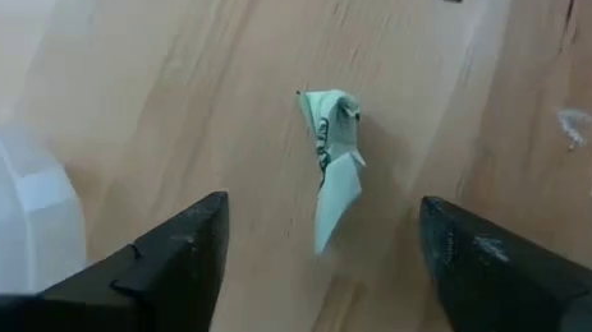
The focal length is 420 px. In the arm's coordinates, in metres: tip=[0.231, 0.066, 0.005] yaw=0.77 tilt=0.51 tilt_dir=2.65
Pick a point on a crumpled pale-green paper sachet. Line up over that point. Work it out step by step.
Crumpled pale-green paper sachet: at (335, 161)
Where the gripper would land: (333, 216)
Offset right in the picture ~ 0.001 m
Offset up in the picture ~ 0.016 m
Picture right, in the arm's axes = (cos(yaw), sin(yaw)) = (cos(0.77), sin(0.77)) = (0.718, 0.696)
Picture up, in the arm's axes = (-sin(yaw), cos(yaw)) = (-0.696, 0.718)
Move = offset right * picture right + offset up * picture up = 0.001 * (0.718, 0.696) + 0.016 * (-0.696, 0.718) = (-0.010, 0.012) m
Goal = tip + move = (0.231, 0.066) + (-0.010, 0.012) = (0.221, 0.078) m
Length of the move = sqrt((-0.010)**2 + 0.012**2) = 0.016 m
Already lined up (within 0.02 m)? 0.016 < 0.02, so yes
